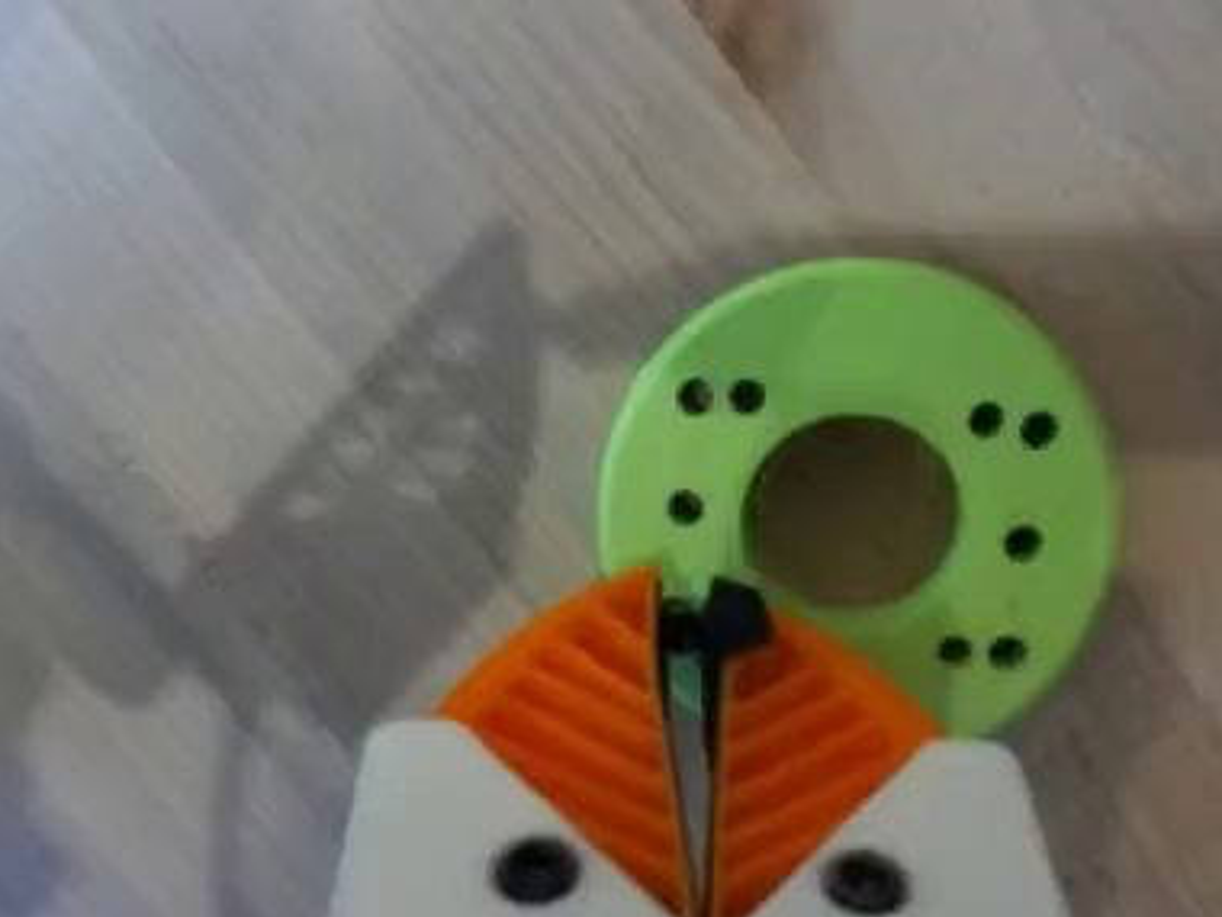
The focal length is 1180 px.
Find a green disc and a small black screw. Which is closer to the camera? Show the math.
Green disc: at (866, 339), depth ≈ 20.3 cm
Small black screw: at (538, 870), depth ≈ 12.2 cm
Comparison: 12.2 < 20.3
Answer: small black screw
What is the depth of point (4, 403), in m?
0.232
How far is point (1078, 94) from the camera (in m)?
0.200
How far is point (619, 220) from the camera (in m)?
0.212
